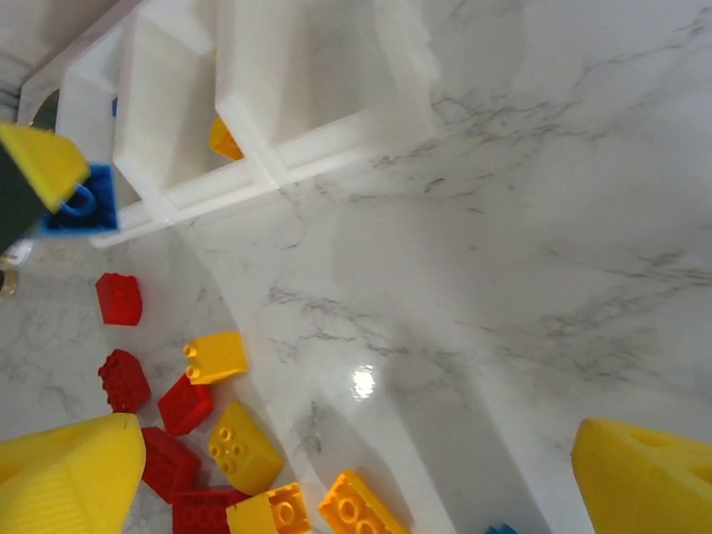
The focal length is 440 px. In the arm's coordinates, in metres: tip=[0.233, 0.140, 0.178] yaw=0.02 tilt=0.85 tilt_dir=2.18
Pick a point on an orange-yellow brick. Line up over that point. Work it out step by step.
Orange-yellow brick: pixel (352, 511)
Where the gripper would land: (529, 405)
Offset right in the picture: about -0.105 m
Offset up in the picture: about -0.064 m
Picture right, in the arm's axes = (cos(yaw), sin(yaw)) = (cos(0.02), sin(0.02)) = (1.000, 0.020)
Picture up, in the arm's axes = (-sin(yaw), cos(yaw)) = (-0.020, 1.000)
Move = offset right * picture right + offset up * picture up = -0.105 * (1.000, 0.020) + (-0.064) * (-0.020, 1.000) = (-0.104, -0.066) m
Goal = tip + move = (0.233, 0.140) + (-0.104, -0.066) = (0.129, 0.074) m
Distance to move = sqrt((-0.104)^2 + (-0.066)^2) = 0.123 m
Lined up before the move (within 0.02 m)? 0.123 >= 0.02, so no
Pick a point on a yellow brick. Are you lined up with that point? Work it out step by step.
Yellow brick: pixel (250, 462)
Where the gripper would land: (529, 405)
Offset right in the picture: about -0.182 m
Offset up in the picture: about -0.042 m
Picture right, in the arm's axes = (cos(yaw), sin(yaw)) = (cos(0.02), sin(0.02)) = (1.000, 0.020)
Picture up, in the arm's axes = (-sin(yaw), cos(yaw)) = (-0.020, 1.000)
Move = offset right * picture right + offset up * picture up = -0.182 * (1.000, 0.020) + (-0.042) * (-0.020, 1.000) = (-0.181, -0.046) m
Goal = tip + move = (0.233, 0.140) + (-0.181, -0.046) = (0.052, 0.094) m
Distance to move = sqrt((-0.181)^2 + (-0.046)^2) = 0.187 m
Lined up (within 0.02 m)? 0.187 >= 0.02, so no
